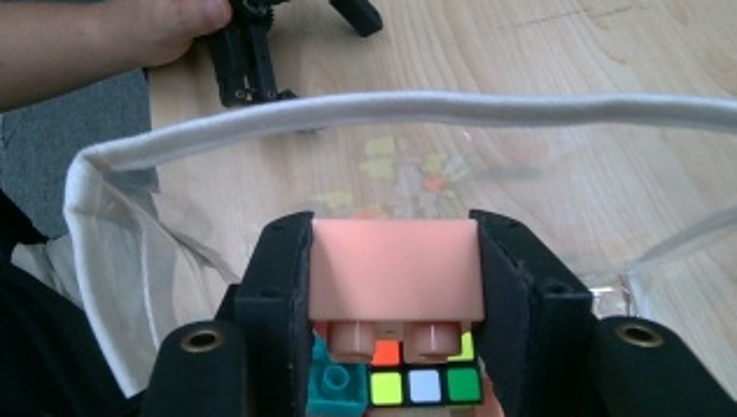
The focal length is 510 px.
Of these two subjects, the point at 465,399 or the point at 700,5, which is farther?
the point at 700,5

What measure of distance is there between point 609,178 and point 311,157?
0.203 meters

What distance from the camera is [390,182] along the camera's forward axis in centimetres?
35.0

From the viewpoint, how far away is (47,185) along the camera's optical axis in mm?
1058

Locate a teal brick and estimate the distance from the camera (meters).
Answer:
[337,390], 0.253 meters

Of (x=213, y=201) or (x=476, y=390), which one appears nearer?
(x=476, y=390)

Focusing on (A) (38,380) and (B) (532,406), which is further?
(A) (38,380)

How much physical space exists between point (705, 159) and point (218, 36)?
13.06 inches

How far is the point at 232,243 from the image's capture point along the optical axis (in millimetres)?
335

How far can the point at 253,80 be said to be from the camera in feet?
1.062

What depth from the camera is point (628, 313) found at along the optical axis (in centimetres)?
31.5

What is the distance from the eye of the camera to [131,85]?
115.0cm

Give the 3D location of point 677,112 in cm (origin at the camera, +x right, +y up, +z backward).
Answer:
(7.4, 2.3, -12.5)

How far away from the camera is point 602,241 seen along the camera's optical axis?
32.8 cm

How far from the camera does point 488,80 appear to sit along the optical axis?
1.243 ft

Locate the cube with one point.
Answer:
(423, 385)

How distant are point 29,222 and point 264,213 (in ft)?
1.379

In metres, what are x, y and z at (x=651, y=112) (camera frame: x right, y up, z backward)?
(0.069, 0.023, -0.126)

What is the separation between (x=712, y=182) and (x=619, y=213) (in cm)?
6.7

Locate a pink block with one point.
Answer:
(390, 269)
